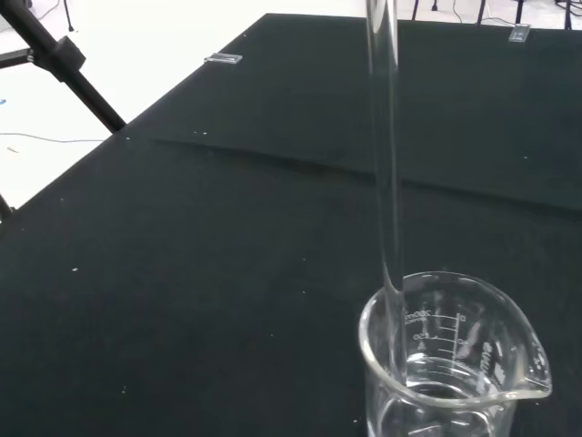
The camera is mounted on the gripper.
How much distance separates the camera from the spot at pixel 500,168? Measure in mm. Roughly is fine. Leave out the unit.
460
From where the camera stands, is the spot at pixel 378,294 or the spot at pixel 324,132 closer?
spot at pixel 378,294
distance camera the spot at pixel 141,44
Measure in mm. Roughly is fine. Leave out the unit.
2629
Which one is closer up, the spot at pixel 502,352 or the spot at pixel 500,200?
spot at pixel 502,352
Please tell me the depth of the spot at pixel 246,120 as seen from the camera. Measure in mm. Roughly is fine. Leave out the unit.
565
